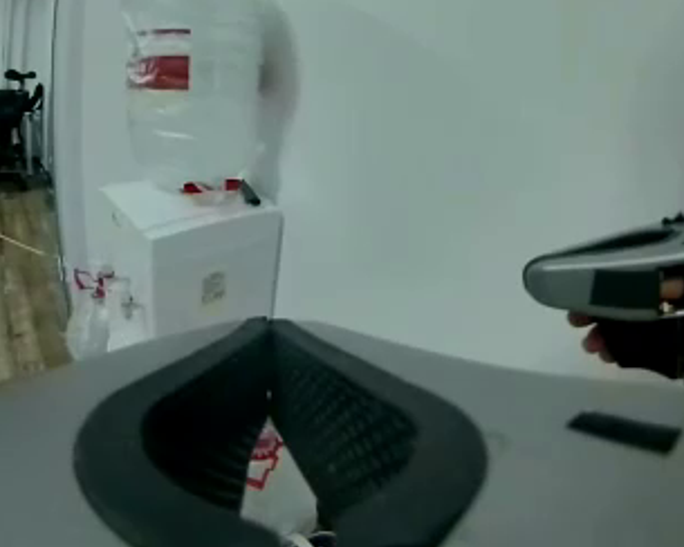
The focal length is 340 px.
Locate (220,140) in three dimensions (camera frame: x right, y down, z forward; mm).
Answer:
(-197, -214, 501)

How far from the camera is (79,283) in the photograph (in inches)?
31.26

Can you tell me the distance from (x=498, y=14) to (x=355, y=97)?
0.243 m

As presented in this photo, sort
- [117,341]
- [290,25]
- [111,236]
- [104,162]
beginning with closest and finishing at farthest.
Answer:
[290,25] → [111,236] → [117,341] → [104,162]

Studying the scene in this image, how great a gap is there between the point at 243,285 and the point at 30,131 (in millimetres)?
3897

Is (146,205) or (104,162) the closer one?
(146,205)

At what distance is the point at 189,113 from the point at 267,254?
0.321m

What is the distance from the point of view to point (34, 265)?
1528 millimetres

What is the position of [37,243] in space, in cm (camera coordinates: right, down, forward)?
(-197.4, -5.0, 171.4)

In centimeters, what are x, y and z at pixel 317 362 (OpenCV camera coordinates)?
(-0.6, 2.4, 9.8)

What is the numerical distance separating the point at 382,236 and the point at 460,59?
11.37 inches

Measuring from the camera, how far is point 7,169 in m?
2.310

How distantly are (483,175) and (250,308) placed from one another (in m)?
0.500

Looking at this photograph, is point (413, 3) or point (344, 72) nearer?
point (413, 3)

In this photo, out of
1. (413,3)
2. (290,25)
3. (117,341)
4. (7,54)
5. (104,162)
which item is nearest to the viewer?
(413,3)

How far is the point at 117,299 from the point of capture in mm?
602

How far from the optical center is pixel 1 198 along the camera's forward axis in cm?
207.5

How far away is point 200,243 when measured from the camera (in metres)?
0.526

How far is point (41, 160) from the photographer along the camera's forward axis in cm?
272.3

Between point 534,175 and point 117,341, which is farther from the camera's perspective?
point 117,341

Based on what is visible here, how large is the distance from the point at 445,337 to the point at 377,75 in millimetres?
413

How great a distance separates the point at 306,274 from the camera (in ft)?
2.232

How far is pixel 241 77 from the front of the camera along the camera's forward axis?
47.6 centimetres
